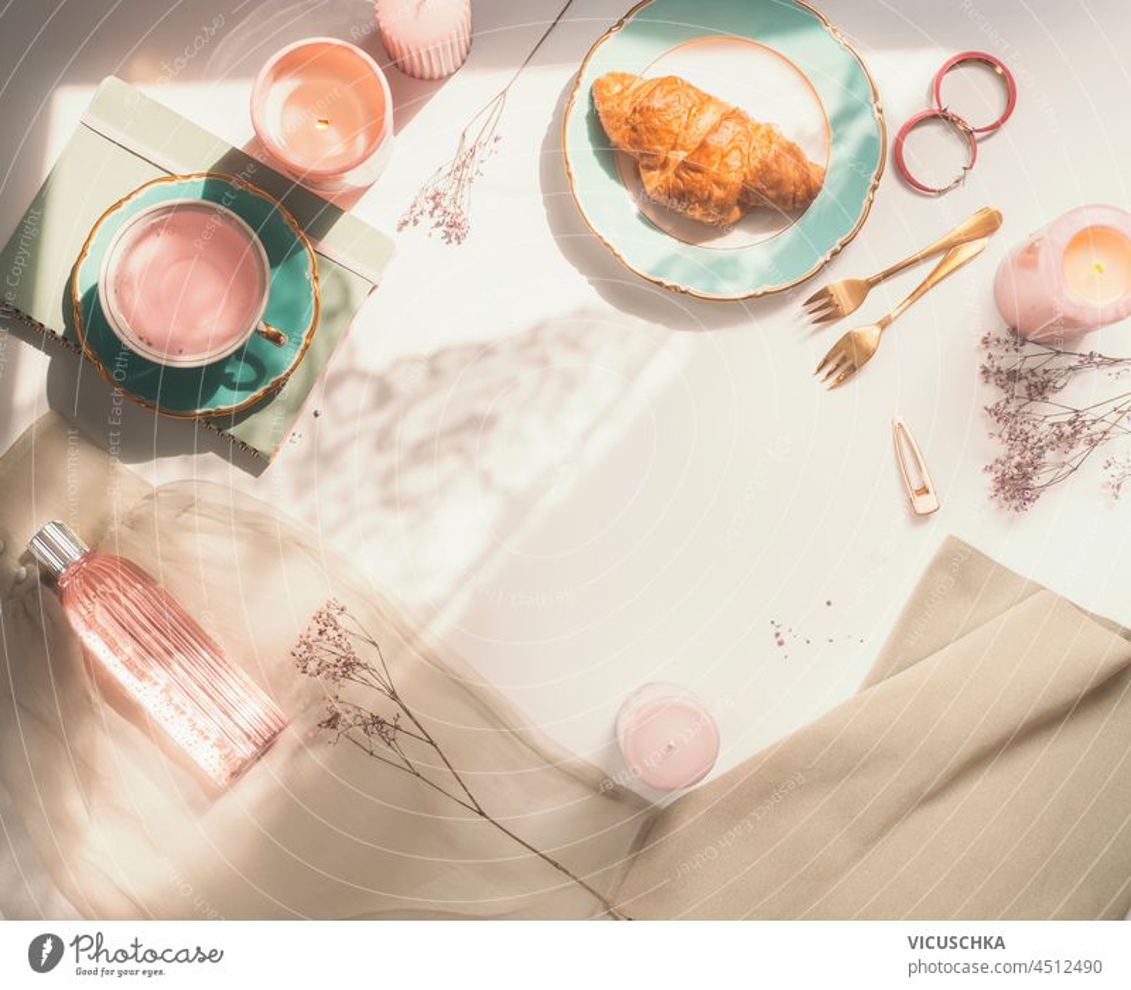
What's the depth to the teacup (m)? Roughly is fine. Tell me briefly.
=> 0.65 m, roughly.
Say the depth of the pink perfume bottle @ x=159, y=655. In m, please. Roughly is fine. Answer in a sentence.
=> Its depth is about 0.67 m.
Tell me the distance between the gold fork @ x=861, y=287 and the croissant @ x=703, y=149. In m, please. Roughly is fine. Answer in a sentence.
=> My estimate is 0.13 m.
